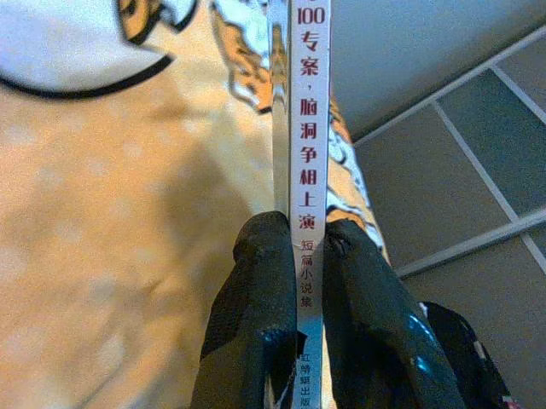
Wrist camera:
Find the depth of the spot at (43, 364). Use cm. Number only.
11.1

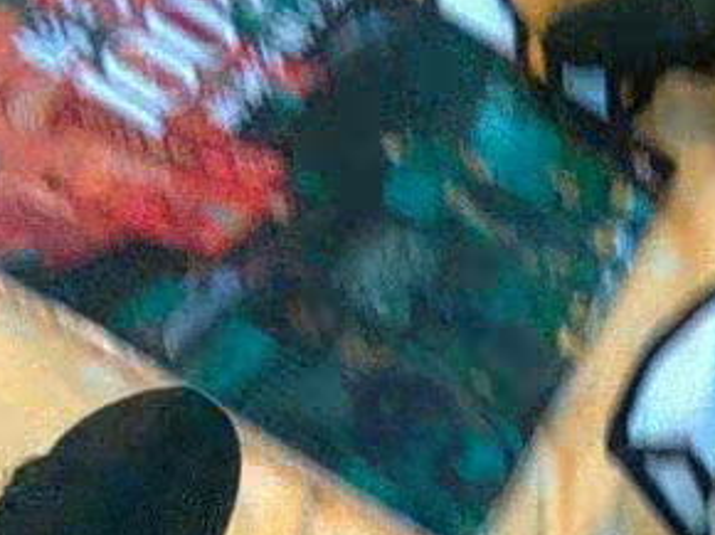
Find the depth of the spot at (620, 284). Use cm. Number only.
28.0

